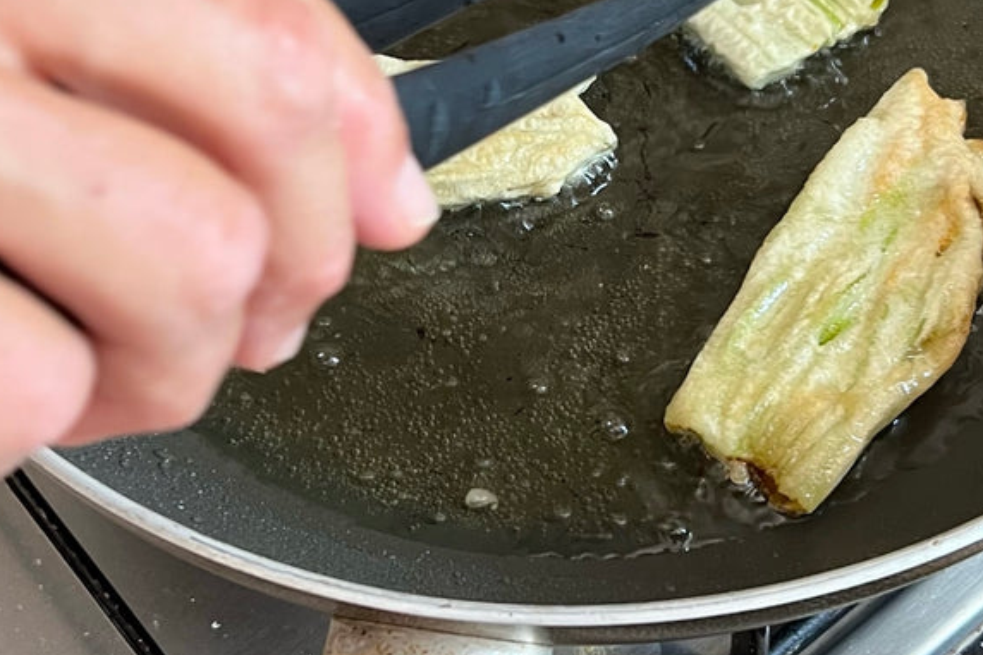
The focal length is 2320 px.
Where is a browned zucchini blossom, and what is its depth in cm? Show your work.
Pixel: (848, 303)
Endpoints: (743, 478), (964, 109)
Size in the image = √((964 − 743)² + (478 − 109)²) = 430 px
Actual size ≈ 8.4 cm
Distance from the camera = focal length × actual size / size in the image = 2320 × 8.4 / 430 = 45.3 cm
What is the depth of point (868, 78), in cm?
49.3
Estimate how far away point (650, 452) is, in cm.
43.9
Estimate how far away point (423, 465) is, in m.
0.44
